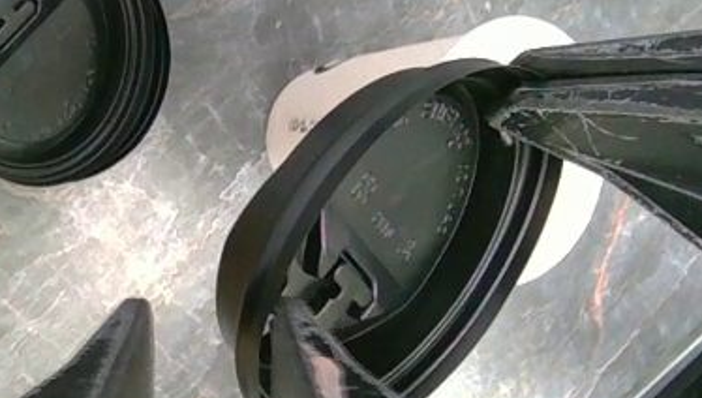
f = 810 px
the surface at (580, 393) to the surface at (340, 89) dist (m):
0.28
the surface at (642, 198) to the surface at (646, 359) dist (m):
0.38
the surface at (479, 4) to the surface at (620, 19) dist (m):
0.11
